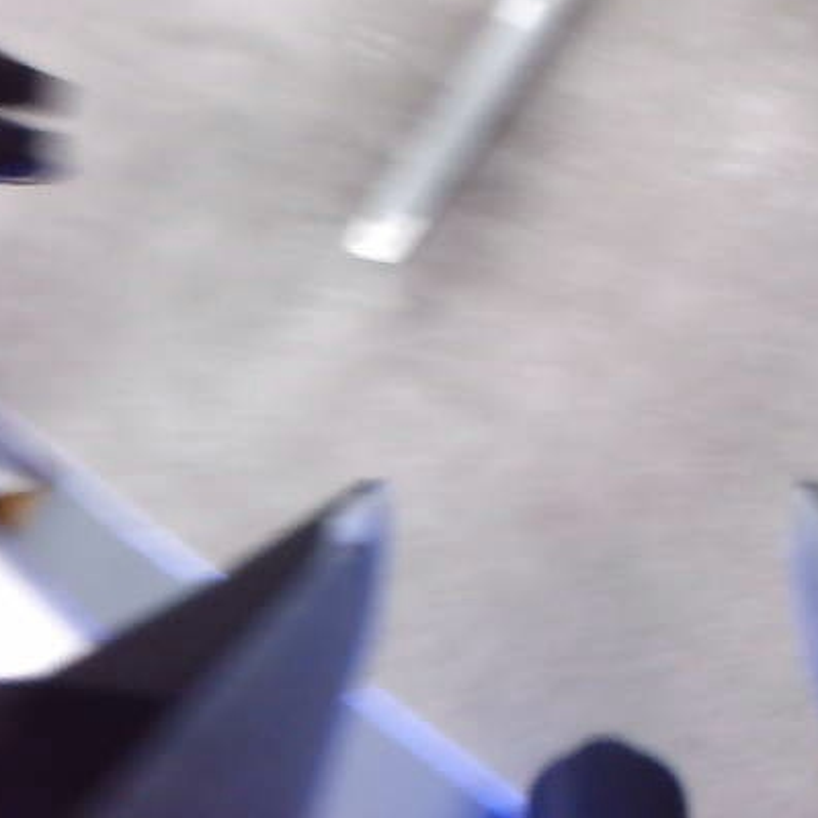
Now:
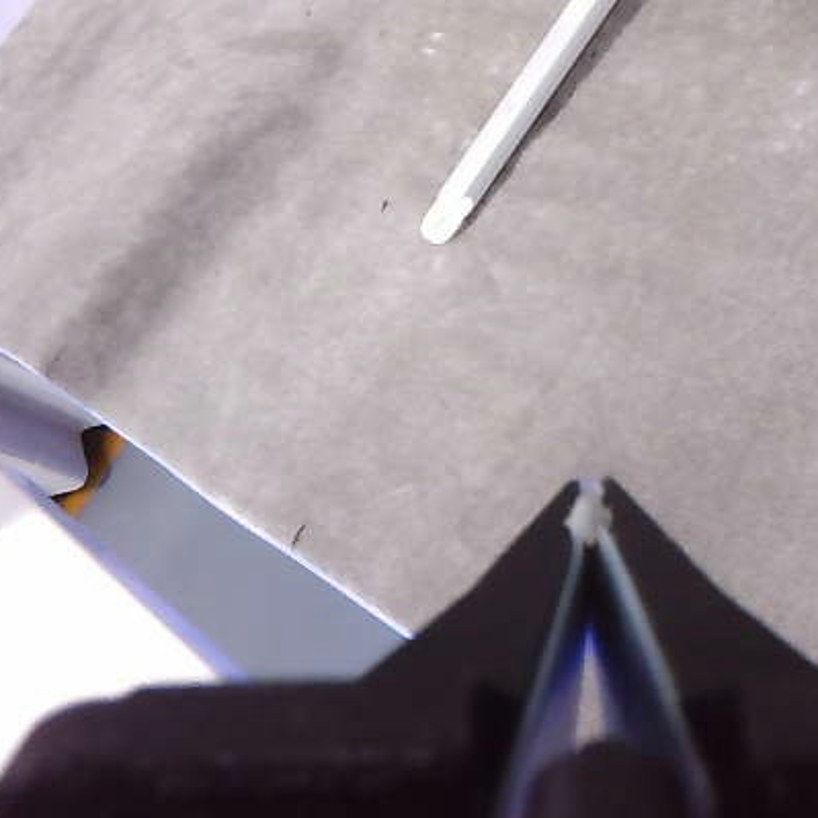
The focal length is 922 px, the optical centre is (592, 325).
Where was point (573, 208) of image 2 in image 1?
[519, 227]
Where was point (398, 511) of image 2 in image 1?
hidden
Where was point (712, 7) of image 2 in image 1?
[668, 17]
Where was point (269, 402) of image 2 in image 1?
[193, 429]
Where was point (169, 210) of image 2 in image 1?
[92, 216]
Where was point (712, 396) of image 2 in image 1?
[662, 436]
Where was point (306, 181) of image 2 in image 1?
[239, 189]
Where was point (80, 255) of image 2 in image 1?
out of view
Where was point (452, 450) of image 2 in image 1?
[386, 486]
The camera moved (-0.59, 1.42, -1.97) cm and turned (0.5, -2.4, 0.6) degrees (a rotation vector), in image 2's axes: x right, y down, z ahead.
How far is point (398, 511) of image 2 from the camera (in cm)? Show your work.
Same point in image 1: hidden, so can't triangulate
Estimated depth ≈ 35.7 cm
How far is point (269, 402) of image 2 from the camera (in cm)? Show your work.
Same point in image 1: (193, 429)
Lens distortion: small
Corrected for the turn = (193, 429) rotated by (-0.5, 2.4, -0.6) degrees = (239, 439)
Disparity in y = 439 − 402 = 37 px
Pixels from centre = 439 − 325 = 114 px
Depth = (focal length × move down − pixels from centre × move ahead) ÷ disparity = (922 × 1.42 − 114 × (-1.97)) ÷ 37 = (1309.24 − (-224.58)) ÷ 37 = 1533.82 ÷ 37 = 41.5 cm
